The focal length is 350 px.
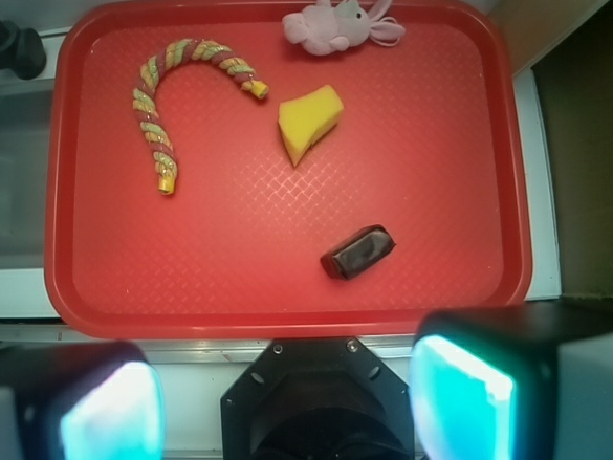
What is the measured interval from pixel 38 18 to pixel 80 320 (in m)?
0.279

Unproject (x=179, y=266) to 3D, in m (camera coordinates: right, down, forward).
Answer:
(-0.105, 0.030, 0.281)

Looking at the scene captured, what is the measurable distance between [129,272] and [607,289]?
386 mm

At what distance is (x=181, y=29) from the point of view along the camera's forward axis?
30.4 cm

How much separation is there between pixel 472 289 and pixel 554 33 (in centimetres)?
21.1

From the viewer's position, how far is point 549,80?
1.010 feet

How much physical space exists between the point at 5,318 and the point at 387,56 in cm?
41.0

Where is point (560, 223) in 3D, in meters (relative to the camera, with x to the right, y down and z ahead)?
(0.228, -0.006, 0.307)

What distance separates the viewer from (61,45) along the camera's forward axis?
0.297 meters

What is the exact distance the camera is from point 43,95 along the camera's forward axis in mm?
290

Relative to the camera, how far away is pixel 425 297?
0.291m

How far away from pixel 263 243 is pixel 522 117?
0.264 m

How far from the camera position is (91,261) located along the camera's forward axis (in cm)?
27.5

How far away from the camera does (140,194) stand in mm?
285

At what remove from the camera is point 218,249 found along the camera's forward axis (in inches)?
11.20

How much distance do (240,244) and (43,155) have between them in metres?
0.195

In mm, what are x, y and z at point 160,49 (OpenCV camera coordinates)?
(-127, -158, 292)

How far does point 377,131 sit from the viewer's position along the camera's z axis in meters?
0.305
